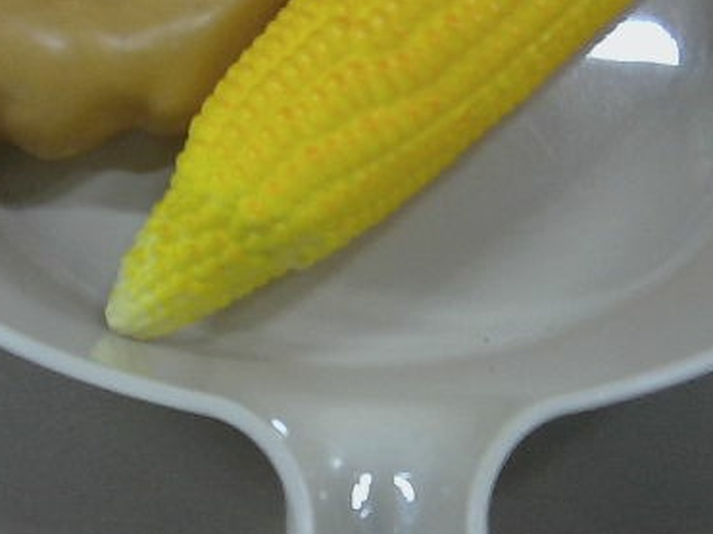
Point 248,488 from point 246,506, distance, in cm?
About 0.4cm.
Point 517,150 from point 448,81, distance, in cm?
About 3.7cm.
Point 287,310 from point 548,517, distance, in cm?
About 7.5cm.
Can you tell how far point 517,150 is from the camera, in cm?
About 20.2cm.
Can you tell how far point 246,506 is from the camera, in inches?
About 7.7in.
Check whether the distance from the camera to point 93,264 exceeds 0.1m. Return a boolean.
True
